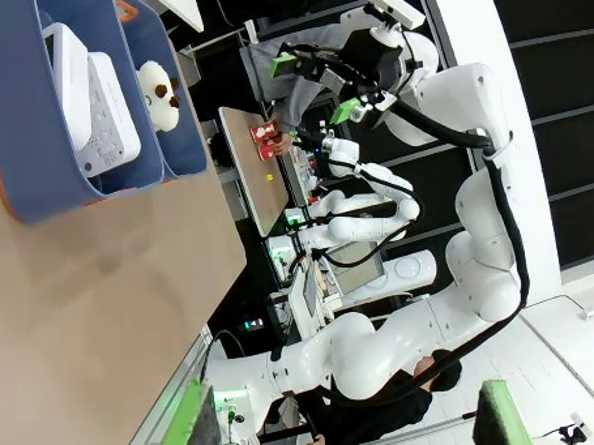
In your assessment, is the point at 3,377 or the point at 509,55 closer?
the point at 3,377

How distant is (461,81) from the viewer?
0.611 m

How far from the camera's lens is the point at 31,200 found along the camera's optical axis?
374 millimetres

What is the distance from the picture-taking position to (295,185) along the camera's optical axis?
108.76 inches

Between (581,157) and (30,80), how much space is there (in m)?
4.901

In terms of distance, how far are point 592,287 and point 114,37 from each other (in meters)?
4.667

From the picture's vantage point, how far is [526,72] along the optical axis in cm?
404.6

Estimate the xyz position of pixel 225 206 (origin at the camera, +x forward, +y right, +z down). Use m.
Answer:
(1.111, -0.170, -0.038)

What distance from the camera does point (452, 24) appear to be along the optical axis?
160.26 inches

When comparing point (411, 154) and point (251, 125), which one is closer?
point (251, 125)

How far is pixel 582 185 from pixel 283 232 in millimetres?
3475

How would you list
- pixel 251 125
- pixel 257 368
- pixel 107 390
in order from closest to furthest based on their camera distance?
pixel 107 390, pixel 257 368, pixel 251 125

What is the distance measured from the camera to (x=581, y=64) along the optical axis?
154.27 inches

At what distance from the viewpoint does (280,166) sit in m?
2.815

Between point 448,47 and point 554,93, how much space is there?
1138 mm

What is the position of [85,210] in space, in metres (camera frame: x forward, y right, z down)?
(0.519, -0.248, -0.017)

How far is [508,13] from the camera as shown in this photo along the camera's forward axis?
155.44 inches

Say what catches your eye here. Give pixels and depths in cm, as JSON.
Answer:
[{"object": "clocks", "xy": [69, 65], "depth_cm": 40.6}, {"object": "basket", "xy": [22, 137], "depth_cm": 35.9}]
